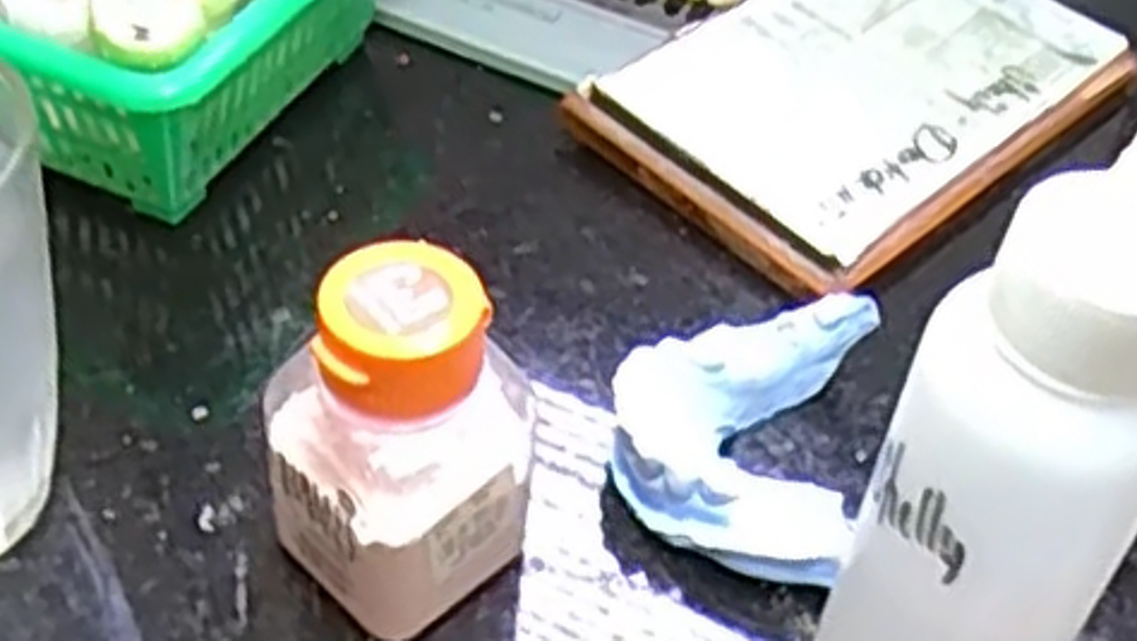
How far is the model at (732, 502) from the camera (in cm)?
31.1
